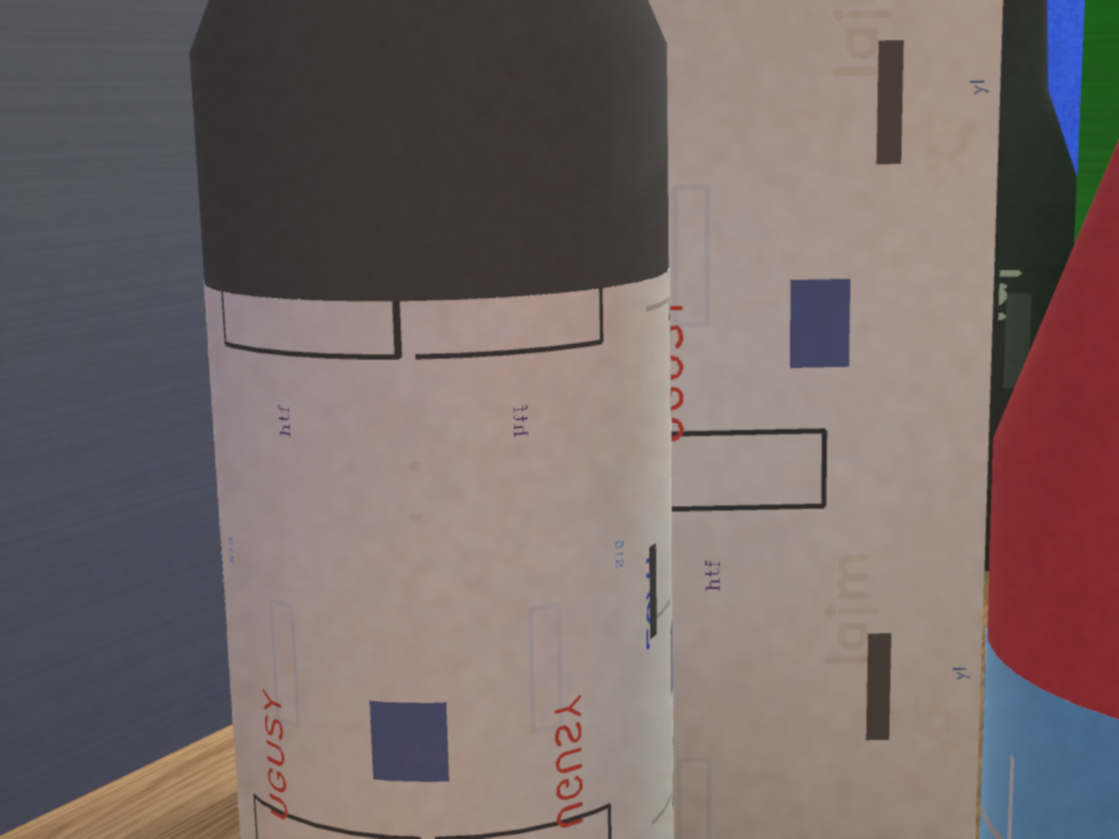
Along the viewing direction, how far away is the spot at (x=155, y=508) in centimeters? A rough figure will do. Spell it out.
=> seventy-three centimetres
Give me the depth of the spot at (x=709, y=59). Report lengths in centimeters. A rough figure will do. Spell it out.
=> thirty-four centimetres
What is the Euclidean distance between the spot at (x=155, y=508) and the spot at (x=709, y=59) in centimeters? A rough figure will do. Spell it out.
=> forty-six centimetres
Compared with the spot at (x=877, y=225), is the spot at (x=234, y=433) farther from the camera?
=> nope
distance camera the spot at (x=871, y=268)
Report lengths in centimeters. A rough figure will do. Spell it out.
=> thirty-five centimetres
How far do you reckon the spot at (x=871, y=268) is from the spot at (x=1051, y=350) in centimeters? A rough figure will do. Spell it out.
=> eighteen centimetres
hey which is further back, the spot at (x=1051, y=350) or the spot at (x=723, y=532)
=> the spot at (x=723, y=532)
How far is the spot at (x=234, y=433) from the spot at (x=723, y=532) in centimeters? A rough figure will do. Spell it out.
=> fourteen centimetres
